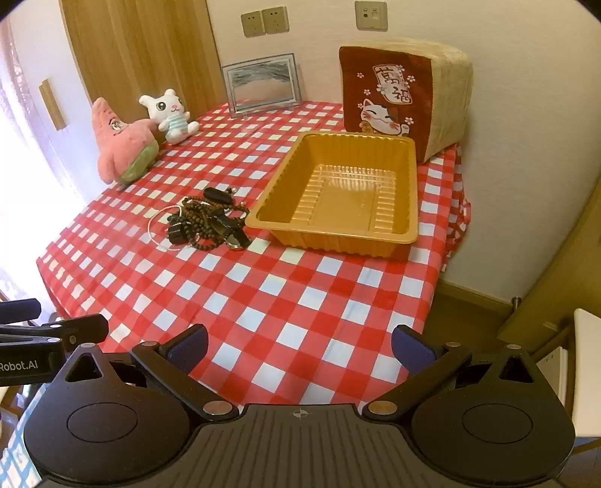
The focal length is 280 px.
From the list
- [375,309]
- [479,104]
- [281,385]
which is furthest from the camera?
[479,104]

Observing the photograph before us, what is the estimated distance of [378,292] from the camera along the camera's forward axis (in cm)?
32.8

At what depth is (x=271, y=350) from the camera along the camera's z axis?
29.5cm

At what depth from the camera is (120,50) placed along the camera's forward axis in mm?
477

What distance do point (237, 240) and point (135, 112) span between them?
586 mm

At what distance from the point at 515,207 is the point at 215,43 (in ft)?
3.786

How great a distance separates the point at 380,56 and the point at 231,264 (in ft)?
1.487

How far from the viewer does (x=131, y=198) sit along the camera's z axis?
1.841 ft

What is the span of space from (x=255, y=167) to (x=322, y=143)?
14.9cm

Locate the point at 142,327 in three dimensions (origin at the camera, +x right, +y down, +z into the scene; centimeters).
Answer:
(-21.4, 9.1, 32.9)

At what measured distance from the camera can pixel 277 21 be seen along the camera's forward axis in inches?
24.37

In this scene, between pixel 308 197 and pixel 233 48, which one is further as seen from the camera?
pixel 233 48

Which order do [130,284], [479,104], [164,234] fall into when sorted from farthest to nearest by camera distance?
[479,104]
[164,234]
[130,284]

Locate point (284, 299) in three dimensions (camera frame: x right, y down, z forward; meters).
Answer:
(-0.019, 0.049, 0.340)

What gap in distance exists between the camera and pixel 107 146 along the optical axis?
1.701ft

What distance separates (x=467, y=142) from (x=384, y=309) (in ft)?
2.084

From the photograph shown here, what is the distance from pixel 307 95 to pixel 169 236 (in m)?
0.655

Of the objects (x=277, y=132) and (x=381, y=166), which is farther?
(x=277, y=132)

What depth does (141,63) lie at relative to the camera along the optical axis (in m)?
0.557

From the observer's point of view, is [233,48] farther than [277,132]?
Yes

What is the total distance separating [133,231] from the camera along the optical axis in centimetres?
47.6

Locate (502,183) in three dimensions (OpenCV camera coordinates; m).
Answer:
(0.606, -0.229, 0.661)

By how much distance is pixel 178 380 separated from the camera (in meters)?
0.065
